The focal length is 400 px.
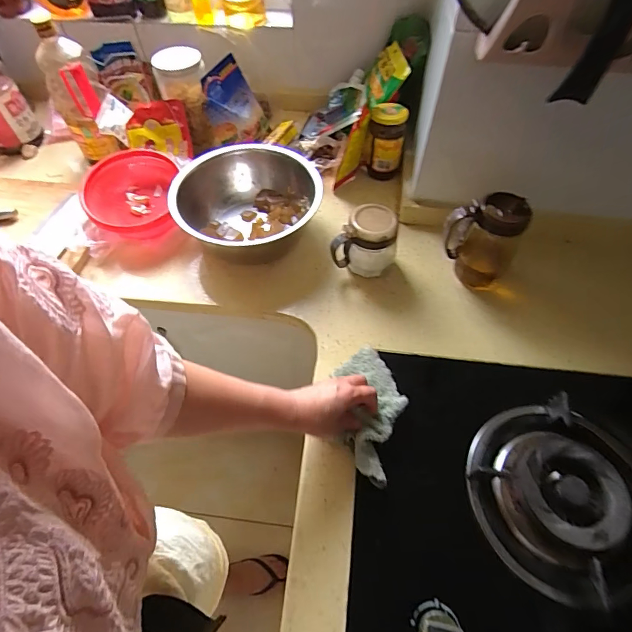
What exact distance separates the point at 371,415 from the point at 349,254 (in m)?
0.251

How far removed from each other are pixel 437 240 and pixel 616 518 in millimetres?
455

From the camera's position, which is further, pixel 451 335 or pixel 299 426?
pixel 451 335

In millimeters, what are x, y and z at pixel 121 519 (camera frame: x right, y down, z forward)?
(-139, 145, 287)

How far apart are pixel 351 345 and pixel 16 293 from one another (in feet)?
1.437

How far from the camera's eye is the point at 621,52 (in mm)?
424

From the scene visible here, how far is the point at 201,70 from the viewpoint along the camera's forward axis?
0.731 metres

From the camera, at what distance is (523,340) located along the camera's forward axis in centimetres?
58.6

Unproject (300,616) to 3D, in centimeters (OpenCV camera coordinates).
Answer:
(-1.6, 31.7, 42.6)

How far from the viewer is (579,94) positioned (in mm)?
428

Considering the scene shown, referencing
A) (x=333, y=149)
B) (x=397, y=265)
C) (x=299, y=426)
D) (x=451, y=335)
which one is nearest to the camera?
(x=299, y=426)

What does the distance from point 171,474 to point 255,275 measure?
0.819 meters

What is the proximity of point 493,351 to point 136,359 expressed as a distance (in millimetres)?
466

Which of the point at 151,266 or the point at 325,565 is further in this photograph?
the point at 151,266

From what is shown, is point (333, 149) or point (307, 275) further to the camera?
point (333, 149)

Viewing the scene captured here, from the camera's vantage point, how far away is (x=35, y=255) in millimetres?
262

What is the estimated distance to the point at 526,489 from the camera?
18.07 inches

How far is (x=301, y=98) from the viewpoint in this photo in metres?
0.895

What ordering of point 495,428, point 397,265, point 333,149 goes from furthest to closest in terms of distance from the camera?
1. point 333,149
2. point 397,265
3. point 495,428

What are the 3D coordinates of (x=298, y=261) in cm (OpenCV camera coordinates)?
(-3.1, -9.4, 69.0)

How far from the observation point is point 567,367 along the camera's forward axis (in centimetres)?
55.9

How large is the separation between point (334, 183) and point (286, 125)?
16.2 centimetres

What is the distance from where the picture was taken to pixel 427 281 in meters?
0.665
